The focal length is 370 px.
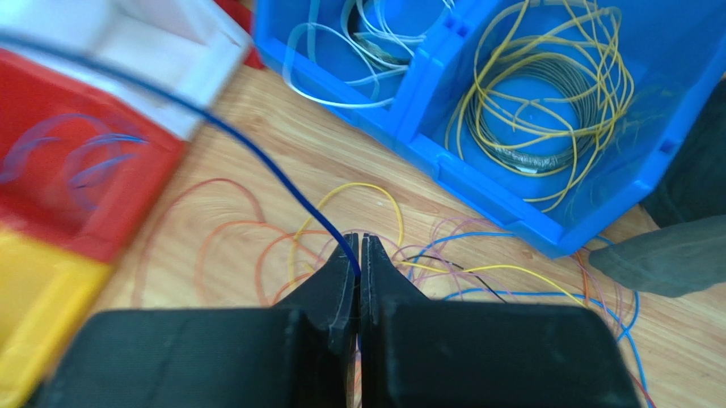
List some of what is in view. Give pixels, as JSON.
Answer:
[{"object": "blue cable", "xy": [263, 157]}]

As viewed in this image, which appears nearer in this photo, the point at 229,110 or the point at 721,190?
the point at 721,190

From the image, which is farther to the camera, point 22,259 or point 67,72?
point 22,259

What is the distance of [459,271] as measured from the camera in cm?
30.7

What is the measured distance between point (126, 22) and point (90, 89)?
16.4 cm

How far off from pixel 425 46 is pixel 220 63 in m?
0.200

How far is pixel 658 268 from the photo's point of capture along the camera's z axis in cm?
22.1

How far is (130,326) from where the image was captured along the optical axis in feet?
0.110

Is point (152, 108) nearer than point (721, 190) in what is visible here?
No

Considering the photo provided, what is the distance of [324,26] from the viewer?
34.0 cm

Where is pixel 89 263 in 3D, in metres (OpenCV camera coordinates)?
(-0.214, 0.048, 0.289)

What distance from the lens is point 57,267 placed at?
0.914 feet

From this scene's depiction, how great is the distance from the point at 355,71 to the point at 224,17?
129 mm

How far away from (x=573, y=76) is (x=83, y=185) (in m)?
0.474

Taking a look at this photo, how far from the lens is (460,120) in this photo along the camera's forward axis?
1.010 ft

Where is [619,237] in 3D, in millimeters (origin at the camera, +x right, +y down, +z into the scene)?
(220, 29, 305)

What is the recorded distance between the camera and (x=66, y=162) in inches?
13.96

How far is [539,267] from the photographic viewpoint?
30.4cm
